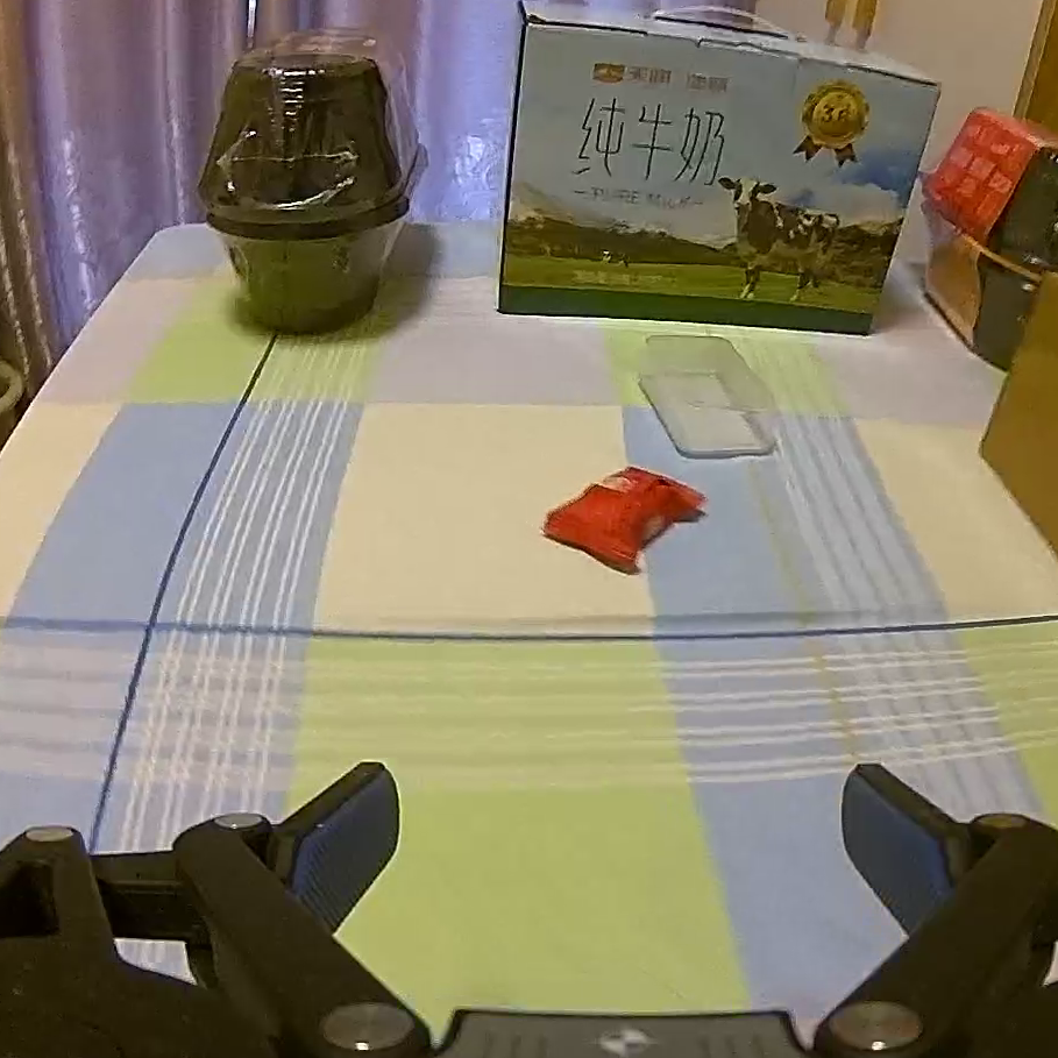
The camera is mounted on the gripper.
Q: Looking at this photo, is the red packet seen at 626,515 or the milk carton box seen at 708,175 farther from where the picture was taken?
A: the milk carton box
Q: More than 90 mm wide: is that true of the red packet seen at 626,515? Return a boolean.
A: false
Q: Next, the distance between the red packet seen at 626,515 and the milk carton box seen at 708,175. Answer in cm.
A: ~25.9 cm
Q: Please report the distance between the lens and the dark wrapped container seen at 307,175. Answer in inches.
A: ~16.7 in
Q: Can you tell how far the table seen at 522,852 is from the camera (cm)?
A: ~28.1 cm
